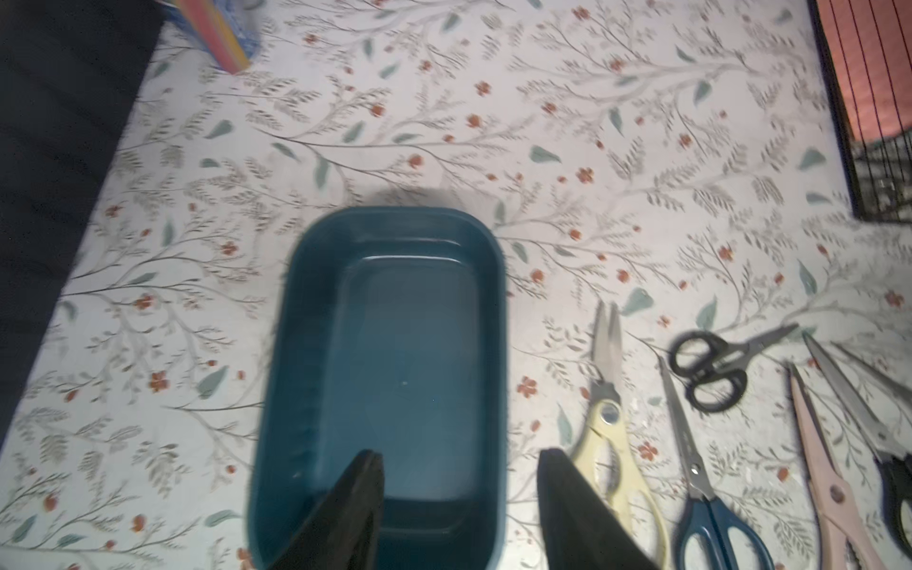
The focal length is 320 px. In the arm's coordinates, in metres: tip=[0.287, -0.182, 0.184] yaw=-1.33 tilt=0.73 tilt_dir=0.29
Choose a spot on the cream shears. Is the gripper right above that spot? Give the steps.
Cream shears: at (609, 428)
Spot straight below the gripper: (465, 407)
Gap right in the picture ≈ 0.115 m
Gap up in the picture ≈ -0.014 m
Picture right, in the arm's axes = (cos(yaw), sin(yaw)) = (cos(-1.33), sin(-1.33)) = (0.238, -0.971)
Picture up, in the arm's axes = (-sin(yaw), cos(yaw)) = (0.971, 0.238)
Move = gap right × picture right + gap up × picture up = 0.115 × (0.238, -0.971) + (-0.014) × (0.971, 0.238) = (0.014, -0.115) m
Target = tip + move = (0.287, -0.182) + (0.014, -0.115) = (0.301, -0.297) m
Distance to move = √(0.014² + (-0.115)²) = 0.116 m
Lined up (within 0.02 m)? 0.116 ≥ 0.02, so no
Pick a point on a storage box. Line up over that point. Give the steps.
Storage box: at (312, 369)
Spot straight below the gripper: (465, 407)
Gap right in the picture ≈ -0.124 m
Gap up in the picture ≈ 0.029 m
Picture right, in the arm's axes = (cos(yaw), sin(yaw)) = (cos(-1.33), sin(-1.33)) = (0.238, -0.971)
Picture up, in the arm's axes = (-sin(yaw), cos(yaw)) = (0.971, 0.238)
Move = gap right × picture right + gap up × picture up = -0.124 × (0.238, -0.971) + 0.029 × (0.971, 0.238) = (-0.001, 0.127) m
Target = tip + move = (0.287, -0.182) + (-0.001, 0.127) = (0.286, -0.055) m
Distance to move = √((-0.001)² + 0.127²) = 0.127 m
Lined up already (within 0.02 m)? 0.127 ≥ 0.02, so no
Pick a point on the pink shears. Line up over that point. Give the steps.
Pink shears: at (825, 469)
Spot straight below the gripper: (465, 407)
Gap right in the picture ≈ 0.275 m
Gap up in the picture ≈ -0.041 m
Picture right, in the arm's axes = (cos(yaw), sin(yaw)) = (cos(-1.33), sin(-1.33)) = (0.238, -0.971)
Picture up, in the arm's axes = (-sin(yaw), cos(yaw)) = (0.971, 0.238)
Move = gap right × picture right + gap up × picture up = 0.275 × (0.238, -0.971) + (-0.041) × (0.971, 0.238) = (0.026, -0.277) m
Target = tip + move = (0.287, -0.182) + (0.026, -0.277) = (0.313, -0.459) m
Distance to move = √(0.026² + (-0.277)²) = 0.278 m
Lined up already (within 0.02 m)? 0.278 ≥ 0.02, so no
